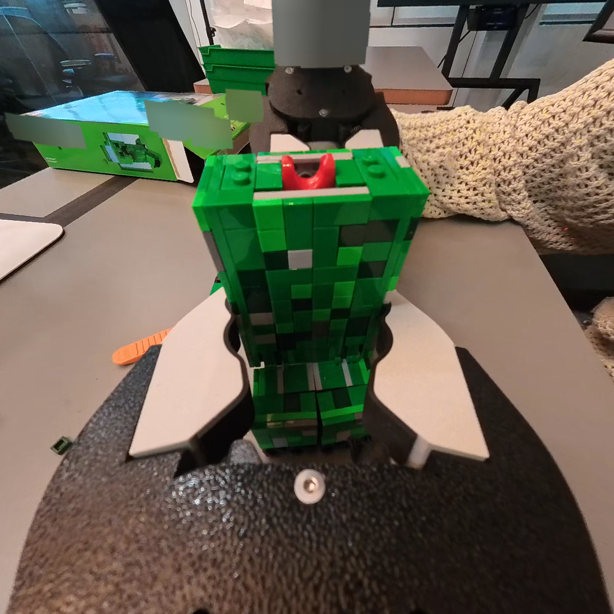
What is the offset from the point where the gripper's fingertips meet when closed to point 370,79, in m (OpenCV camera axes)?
(0.043, -0.149, 0.035)

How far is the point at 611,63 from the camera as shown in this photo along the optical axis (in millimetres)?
220

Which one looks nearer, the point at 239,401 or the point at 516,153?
the point at 239,401

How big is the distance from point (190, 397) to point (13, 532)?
166 millimetres

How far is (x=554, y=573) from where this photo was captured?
0.043 m

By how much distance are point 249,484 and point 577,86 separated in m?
0.402

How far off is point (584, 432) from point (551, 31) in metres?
4.269

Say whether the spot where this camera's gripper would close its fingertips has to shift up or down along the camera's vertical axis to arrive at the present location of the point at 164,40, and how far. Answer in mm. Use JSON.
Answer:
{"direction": "up", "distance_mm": 1146}

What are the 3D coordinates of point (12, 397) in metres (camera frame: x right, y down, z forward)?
(-0.209, 0.065, 0.183)

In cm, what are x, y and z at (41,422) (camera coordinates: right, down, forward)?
(-17.7, 7.7, 17.1)

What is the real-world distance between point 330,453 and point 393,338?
103 mm

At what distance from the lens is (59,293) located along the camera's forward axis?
25.2 cm

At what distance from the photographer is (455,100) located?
292.8 cm

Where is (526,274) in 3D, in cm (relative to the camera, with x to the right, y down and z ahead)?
(22.0, -3.3, 25.8)

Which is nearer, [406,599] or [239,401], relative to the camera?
[406,599]

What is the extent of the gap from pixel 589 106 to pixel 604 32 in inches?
33.64

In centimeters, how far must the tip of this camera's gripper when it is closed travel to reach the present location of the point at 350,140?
10.7

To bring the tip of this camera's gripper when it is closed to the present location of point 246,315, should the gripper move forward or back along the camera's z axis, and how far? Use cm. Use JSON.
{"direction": "back", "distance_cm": 3.8}

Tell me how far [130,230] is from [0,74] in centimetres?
357.0

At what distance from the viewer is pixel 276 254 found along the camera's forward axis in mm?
83

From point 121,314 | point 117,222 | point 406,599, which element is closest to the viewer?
point 406,599

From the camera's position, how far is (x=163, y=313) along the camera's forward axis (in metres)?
0.233

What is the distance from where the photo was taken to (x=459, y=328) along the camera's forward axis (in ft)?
0.712

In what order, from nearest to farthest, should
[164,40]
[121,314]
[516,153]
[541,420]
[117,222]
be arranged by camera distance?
[541,420], [121,314], [516,153], [117,222], [164,40]

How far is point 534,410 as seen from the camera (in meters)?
0.172

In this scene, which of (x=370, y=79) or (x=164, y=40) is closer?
(x=370, y=79)

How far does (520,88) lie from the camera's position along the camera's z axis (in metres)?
2.097
